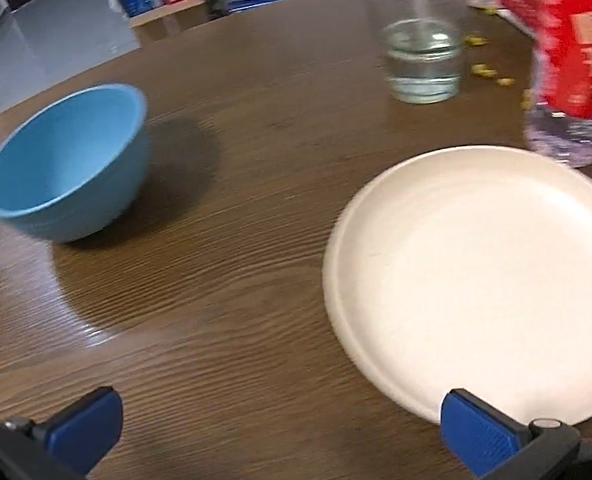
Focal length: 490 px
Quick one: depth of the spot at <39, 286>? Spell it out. Three hundred forty-seven millimetres
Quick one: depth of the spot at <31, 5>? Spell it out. Three thousand seven hundred fifty-seven millimetres
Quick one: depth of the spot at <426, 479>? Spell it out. Two hundred sixteen millimetres
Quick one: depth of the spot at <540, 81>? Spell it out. Three hundred three millimetres
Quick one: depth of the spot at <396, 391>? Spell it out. Two hundred twenty-seven millimetres
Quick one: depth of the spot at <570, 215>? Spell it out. Two hundred eighty-eight millimetres
